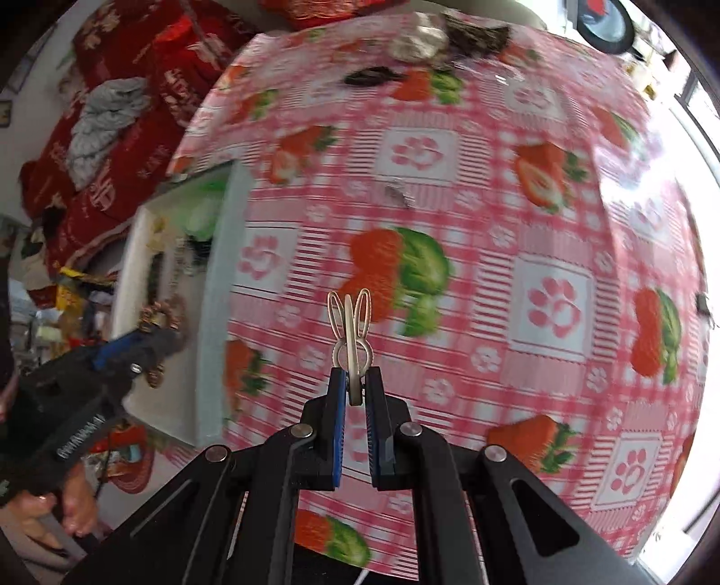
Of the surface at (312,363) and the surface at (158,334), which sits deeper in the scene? In terms of distance to the camera, between the surface at (312,363) and the surface at (158,334) the larger belongs to the surface at (312,363).
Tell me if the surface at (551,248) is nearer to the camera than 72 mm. No.
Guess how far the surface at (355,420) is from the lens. Relative to the camera, the surface at (355,420) sits at a depth of 196 mm.
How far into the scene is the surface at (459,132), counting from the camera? In this image, the depth of the surface at (459,132) is roughly 215 mm.
